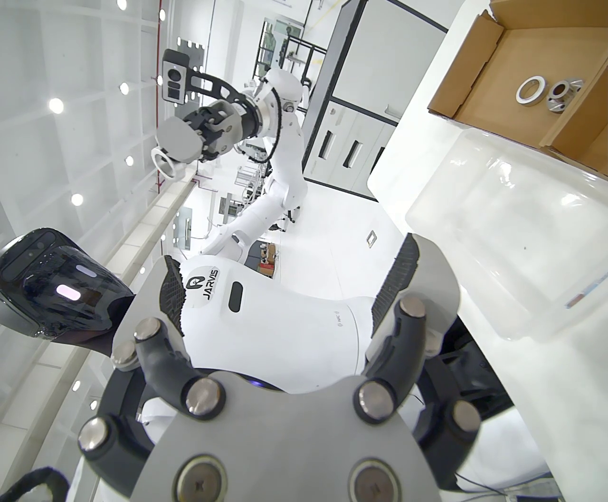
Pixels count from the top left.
1. I need to know if the point at (449, 34) is closer than 0.3 m to the camera. (Y/N)
N.
2. distance camera the point at (262, 29)
4.20 m.
3. what depth is the point at (141, 65) at
The camera is 4.24 m from the point at (141, 65).
4. What's the as-the-crow-flies distance from the point at (50, 125) to the point at (141, 65)?
I'd say 2.26 m.
5. What's nearer the camera in this picture, the point at (50, 125) or the point at (215, 209)?
The point at (50, 125), I think.
6. Quick one: depth of the point at (420, 347)?
0.07 m, roughly.
7. how far away is the point at (420, 347) from the point at (460, 235)
approx 0.50 m
8. Distance of the point at (460, 235) from the lens?
Depth: 0.45 m.
